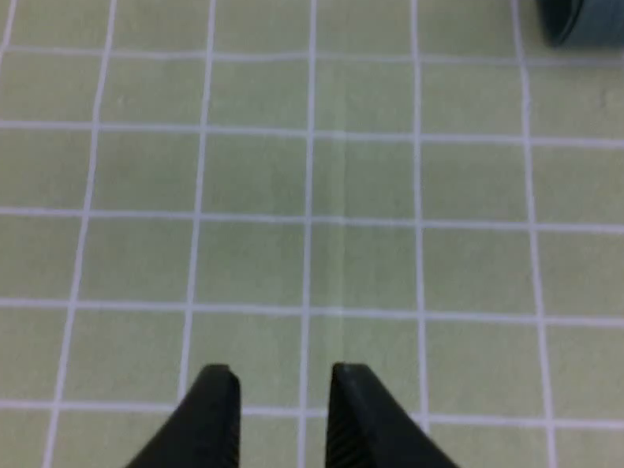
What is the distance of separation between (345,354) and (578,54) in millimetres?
181

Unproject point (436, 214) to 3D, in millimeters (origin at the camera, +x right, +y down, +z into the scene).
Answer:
(54, -8, 310)

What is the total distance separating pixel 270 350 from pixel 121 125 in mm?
122

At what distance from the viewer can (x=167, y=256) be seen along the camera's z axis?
0.296m

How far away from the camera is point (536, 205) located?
31.5 cm

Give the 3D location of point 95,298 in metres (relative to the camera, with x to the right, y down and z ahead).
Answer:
(-0.089, 0.027, 0.288)

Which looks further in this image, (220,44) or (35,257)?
(220,44)

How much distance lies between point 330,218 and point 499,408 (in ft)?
0.334

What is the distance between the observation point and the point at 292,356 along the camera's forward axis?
284mm

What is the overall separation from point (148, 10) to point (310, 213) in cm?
12.9

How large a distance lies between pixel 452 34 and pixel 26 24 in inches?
7.95

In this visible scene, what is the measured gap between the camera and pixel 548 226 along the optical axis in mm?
312

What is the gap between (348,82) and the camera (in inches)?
13.01

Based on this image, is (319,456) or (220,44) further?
(220,44)

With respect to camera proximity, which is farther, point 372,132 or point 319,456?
point 372,132

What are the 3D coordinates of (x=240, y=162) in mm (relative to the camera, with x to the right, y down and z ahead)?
(-32, -32, 313)

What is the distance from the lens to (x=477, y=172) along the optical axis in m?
0.318

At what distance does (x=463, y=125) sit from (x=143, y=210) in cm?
14.7

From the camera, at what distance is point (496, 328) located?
294 mm

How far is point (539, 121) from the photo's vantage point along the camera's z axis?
329 mm

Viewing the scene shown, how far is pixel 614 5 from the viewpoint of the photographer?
12.29 inches
